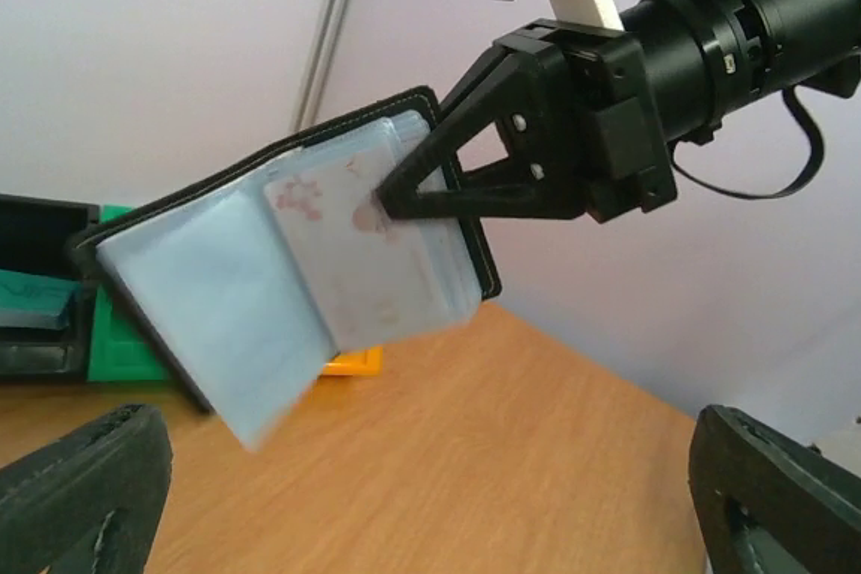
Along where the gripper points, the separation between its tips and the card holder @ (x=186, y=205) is 126 millimetres.
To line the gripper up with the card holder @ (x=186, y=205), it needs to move 91 millimetres to the left.
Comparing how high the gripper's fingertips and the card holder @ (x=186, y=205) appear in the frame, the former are lower.
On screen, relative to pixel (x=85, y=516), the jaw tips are higher.
